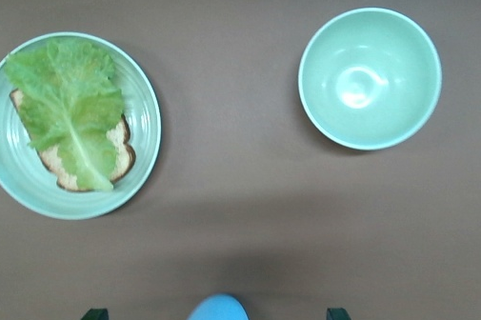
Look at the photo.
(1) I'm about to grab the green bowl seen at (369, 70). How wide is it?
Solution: I'd say 13.7 centimetres.
